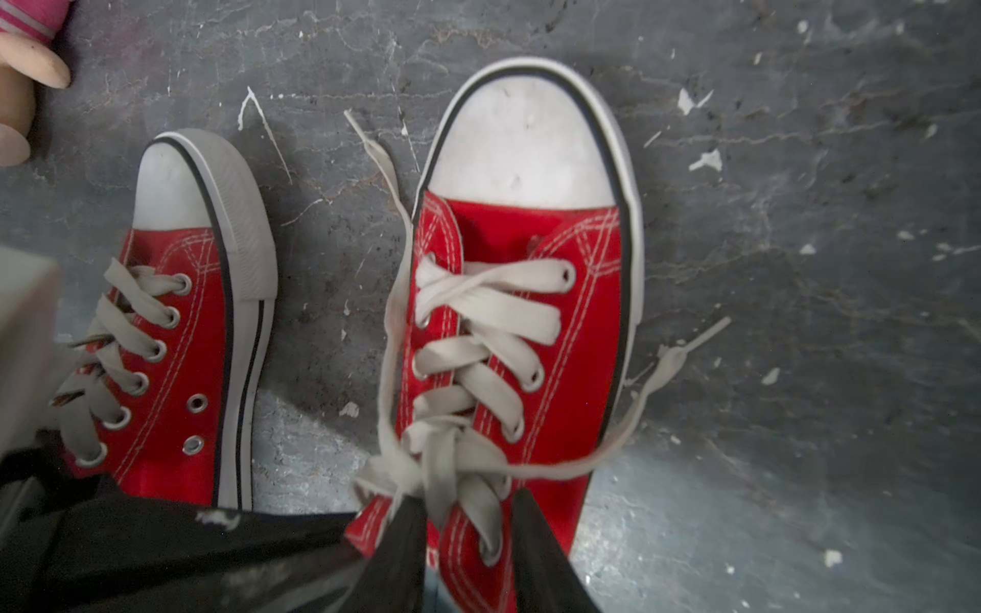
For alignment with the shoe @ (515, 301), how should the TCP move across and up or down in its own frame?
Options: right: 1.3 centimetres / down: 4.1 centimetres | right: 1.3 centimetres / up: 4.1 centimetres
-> right: 1.3 centimetres / up: 4.1 centimetres
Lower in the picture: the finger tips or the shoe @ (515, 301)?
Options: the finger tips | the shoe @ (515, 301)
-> the finger tips
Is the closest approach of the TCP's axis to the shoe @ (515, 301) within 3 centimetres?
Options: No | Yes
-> No
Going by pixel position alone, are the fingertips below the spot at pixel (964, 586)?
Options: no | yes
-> no
